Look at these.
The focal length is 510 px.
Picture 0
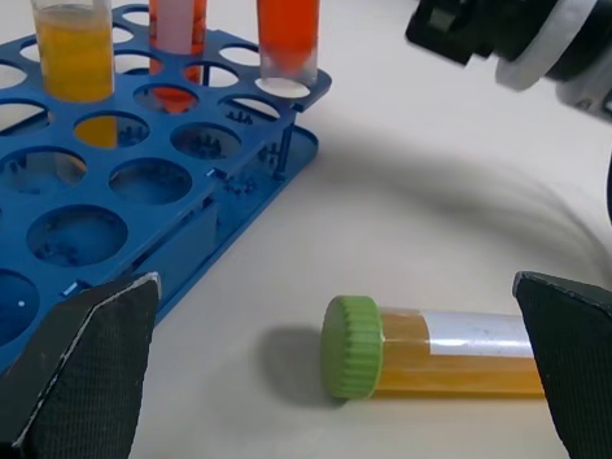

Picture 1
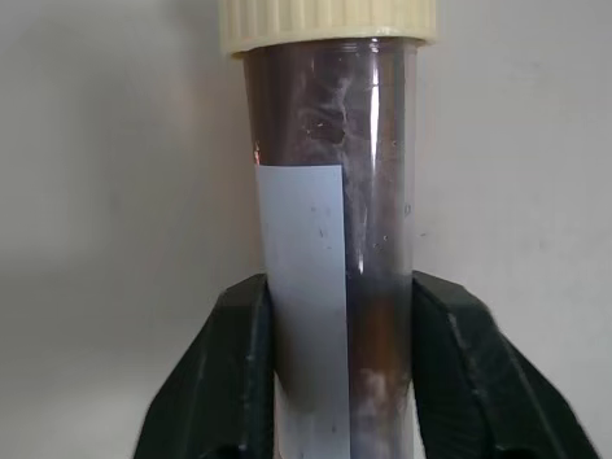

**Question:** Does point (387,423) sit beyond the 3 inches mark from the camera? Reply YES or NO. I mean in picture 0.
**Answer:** YES

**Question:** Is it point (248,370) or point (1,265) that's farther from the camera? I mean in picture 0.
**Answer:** Point (248,370) is farther.

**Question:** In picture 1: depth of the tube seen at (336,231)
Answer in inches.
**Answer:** About 3.2 inches from the camera.

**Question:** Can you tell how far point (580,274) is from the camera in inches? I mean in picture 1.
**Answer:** 4.4 inches from the camera.

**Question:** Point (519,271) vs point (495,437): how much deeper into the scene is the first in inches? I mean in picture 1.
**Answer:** Around 1.8 inches, I think.

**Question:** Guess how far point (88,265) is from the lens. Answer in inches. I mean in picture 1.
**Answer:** 4.2 inches, roughly.

